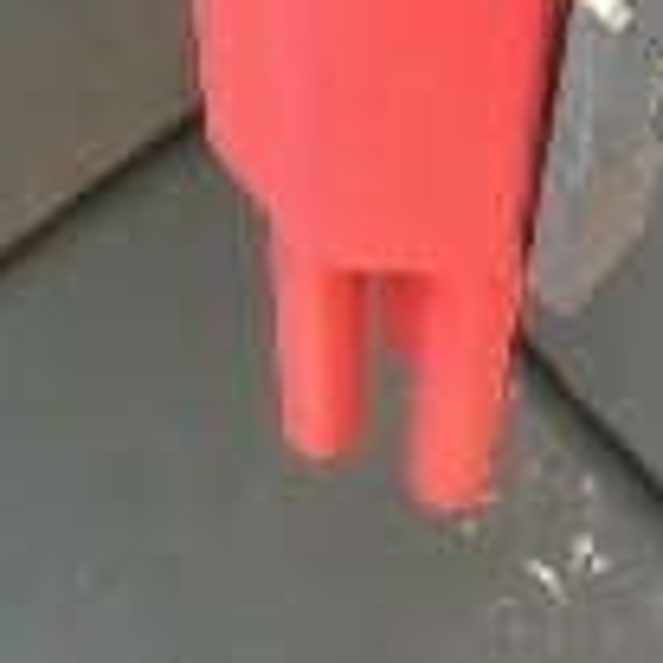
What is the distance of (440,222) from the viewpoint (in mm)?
134

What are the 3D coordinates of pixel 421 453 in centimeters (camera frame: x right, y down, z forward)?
(1.6, 1.7, 18.3)

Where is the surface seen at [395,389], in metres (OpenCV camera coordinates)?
(0.021, 0.014, 0.327)

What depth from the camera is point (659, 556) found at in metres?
0.305

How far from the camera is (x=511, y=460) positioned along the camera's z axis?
0.318 metres

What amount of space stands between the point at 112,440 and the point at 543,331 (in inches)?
5.45

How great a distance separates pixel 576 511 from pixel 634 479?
2.2cm

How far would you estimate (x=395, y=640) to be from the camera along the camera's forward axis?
11.34 inches

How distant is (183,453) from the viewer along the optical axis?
0.312m

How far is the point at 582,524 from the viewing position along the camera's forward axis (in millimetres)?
309

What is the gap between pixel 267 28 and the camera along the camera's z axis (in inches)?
4.77

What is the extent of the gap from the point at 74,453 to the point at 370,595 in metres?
0.095

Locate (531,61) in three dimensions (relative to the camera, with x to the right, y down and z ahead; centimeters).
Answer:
(2.3, -2.4, 11.7)

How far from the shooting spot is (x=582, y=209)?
0.412 ft

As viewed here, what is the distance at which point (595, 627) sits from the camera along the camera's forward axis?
293 mm
